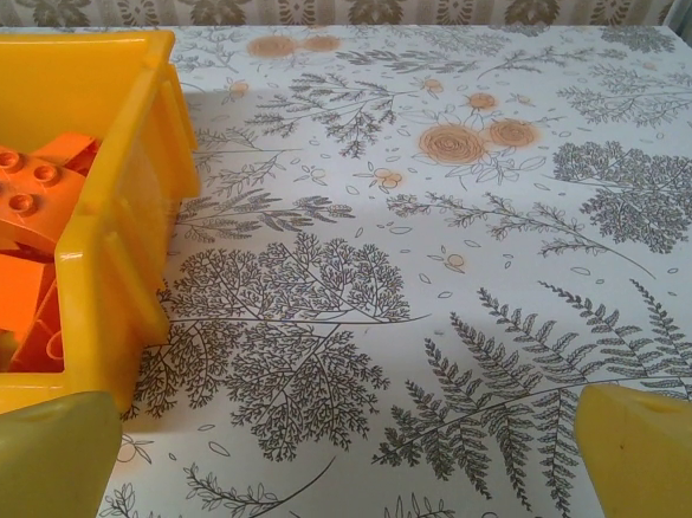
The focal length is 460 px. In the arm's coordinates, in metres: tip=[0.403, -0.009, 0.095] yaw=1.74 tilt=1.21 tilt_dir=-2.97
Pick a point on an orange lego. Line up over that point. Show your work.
Orange lego: at (20, 196)
Where the gripper would land: (350, 514)
Error right in the picture ≈ -0.131 m
Error up in the picture ≈ 0.101 m
Picture right, in the arm's axes = (cos(yaw), sin(yaw)) = (cos(1.74), sin(1.74)) = (-0.168, 0.986)
Picture up, in the arm's axes = (-sin(yaw), cos(yaw)) = (-0.986, -0.168)
Move = error right × picture right + error up × picture up = -0.131 × (-0.168, 0.986) + 0.101 × (-0.986, -0.168) = (-0.078, -0.146) m
Target = tip + move = (0.403, -0.009) + (-0.078, -0.146) = (0.325, -0.155) m
Length of the move = √((-0.078)² + (-0.146)²) = 0.166 m
Lined up already (within 0.02 m)? 0.166 ≥ 0.02, so no
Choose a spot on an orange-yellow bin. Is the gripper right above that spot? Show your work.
Orange-yellow bin: at (33, 88)
Where the gripper would land: (350, 514)
Error right in the picture ≈ -0.149 m
Error up in the picture ≈ 0.165 m
Picture right, in the arm's axes = (cos(yaw), sin(yaw)) = (cos(1.74), sin(1.74)) = (-0.168, 0.986)
Picture up, in the arm's axes = (-sin(yaw), cos(yaw)) = (-0.986, -0.168)
Move = error right × picture right + error up × picture up = -0.149 × (-0.168, 0.986) + 0.165 × (-0.986, -0.168) = (-0.138, -0.175) m
Target = tip + move = (0.403, -0.009) + (-0.138, -0.175) = (0.265, -0.184) m
Length of the move = √((-0.138)² + (-0.175)²) = 0.223 m
Lined up (within 0.02 m)? 0.223 ≥ 0.02, so no
